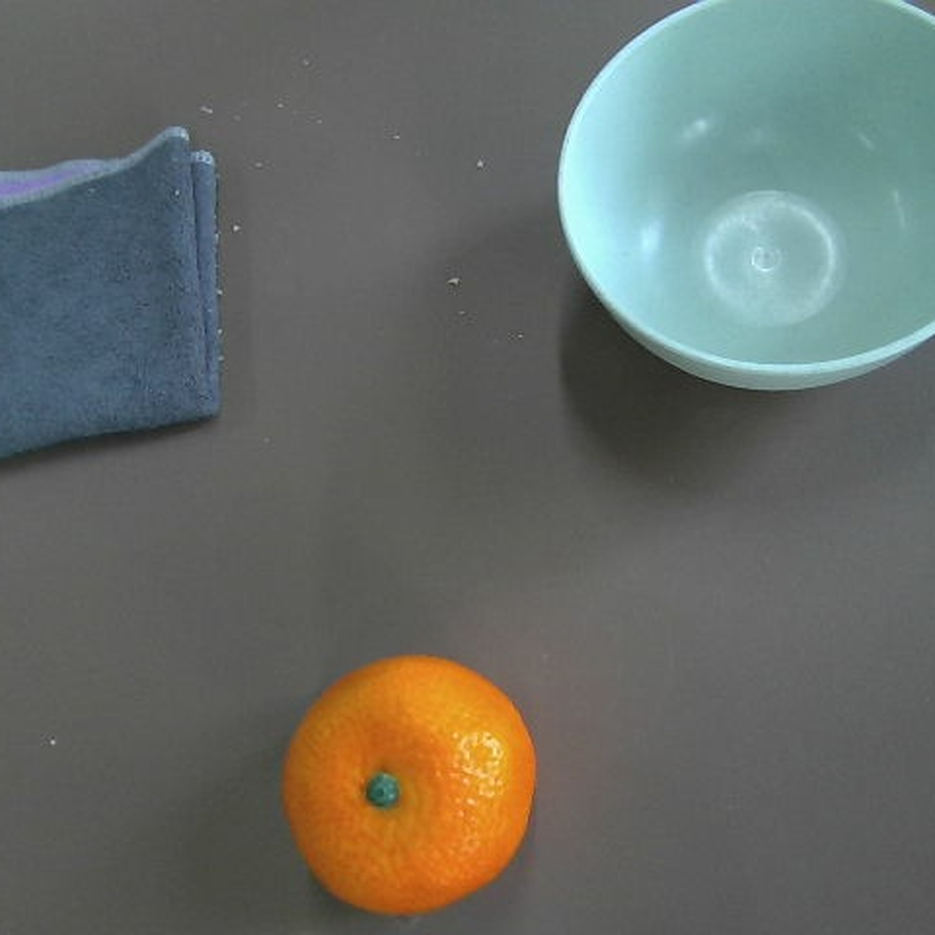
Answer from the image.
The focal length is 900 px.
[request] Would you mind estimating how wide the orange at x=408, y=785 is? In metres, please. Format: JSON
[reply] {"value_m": 0.071}
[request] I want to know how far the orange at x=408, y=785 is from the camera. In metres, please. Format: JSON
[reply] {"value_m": 0.238}
